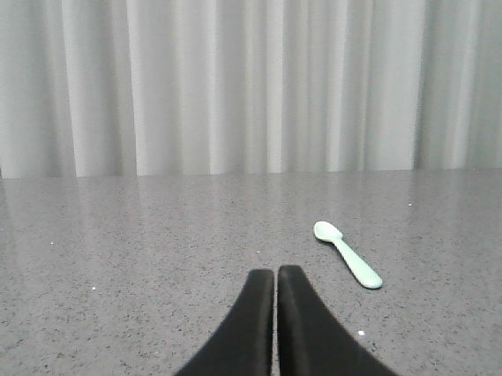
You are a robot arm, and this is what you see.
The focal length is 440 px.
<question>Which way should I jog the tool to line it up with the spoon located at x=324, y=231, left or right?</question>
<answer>Right.</answer>
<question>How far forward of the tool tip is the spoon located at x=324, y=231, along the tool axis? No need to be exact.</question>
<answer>38 centimeters.</answer>
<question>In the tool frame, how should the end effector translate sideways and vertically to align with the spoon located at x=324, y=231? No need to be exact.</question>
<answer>7 centimeters right and 18 centimeters down.</answer>
